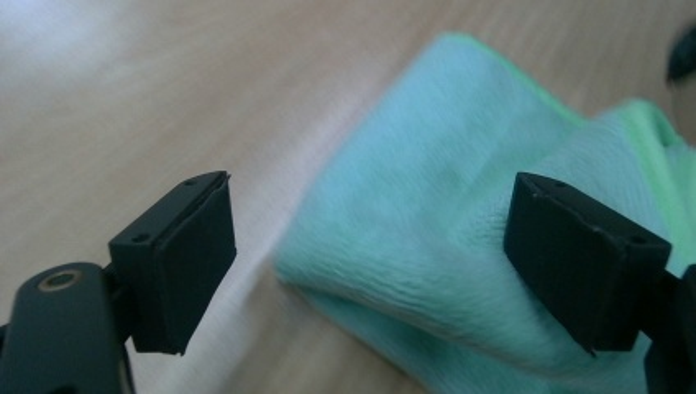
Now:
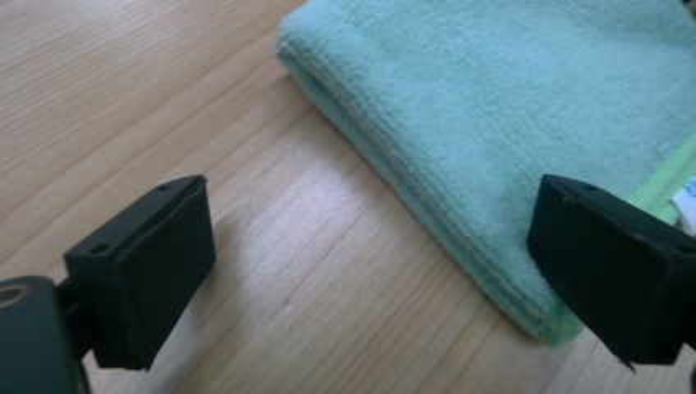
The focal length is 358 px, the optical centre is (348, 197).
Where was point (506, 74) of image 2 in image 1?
hidden
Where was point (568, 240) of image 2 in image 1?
on the gripper
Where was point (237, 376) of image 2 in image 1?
out of view
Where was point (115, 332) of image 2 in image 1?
on the gripper
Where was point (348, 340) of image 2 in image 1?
out of view
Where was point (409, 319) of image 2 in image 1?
out of view
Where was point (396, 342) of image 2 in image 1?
out of view
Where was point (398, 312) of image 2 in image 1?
out of view
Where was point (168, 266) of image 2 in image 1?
on the gripper
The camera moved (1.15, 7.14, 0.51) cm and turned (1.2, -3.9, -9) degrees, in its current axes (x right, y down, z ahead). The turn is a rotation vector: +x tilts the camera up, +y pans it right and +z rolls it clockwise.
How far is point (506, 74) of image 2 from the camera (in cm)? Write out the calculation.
Match in image 1: hidden, so can't triangulate
Depth by eye ~ 10.5 cm
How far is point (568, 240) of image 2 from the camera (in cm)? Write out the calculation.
Match in image 1: it moves with the camera, so can't triangulate
Depth by eye ~ 7.7 cm
